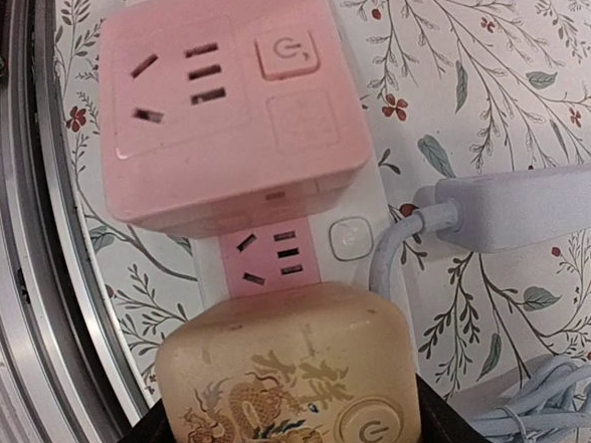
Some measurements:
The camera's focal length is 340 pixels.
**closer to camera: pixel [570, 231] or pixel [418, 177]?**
pixel [570, 231]

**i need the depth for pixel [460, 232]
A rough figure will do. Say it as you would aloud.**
five inches

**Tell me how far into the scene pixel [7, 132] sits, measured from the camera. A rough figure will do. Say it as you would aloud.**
six inches

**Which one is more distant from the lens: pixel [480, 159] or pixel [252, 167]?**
pixel [480, 159]

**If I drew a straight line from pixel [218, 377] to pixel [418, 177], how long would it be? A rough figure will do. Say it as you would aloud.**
five inches

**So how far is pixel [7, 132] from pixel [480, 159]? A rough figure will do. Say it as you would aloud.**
eleven inches

